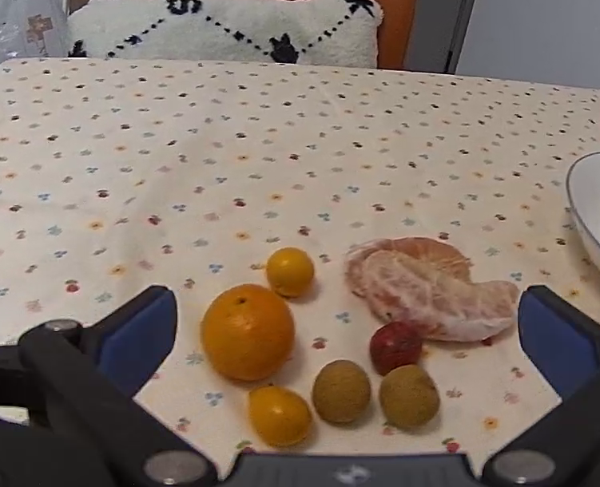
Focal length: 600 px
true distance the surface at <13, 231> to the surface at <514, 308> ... 27.8 centimetres
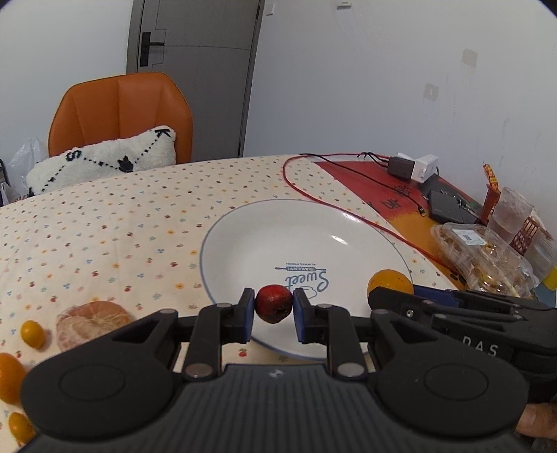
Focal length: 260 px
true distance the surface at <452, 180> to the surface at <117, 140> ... 104.9 centimetres
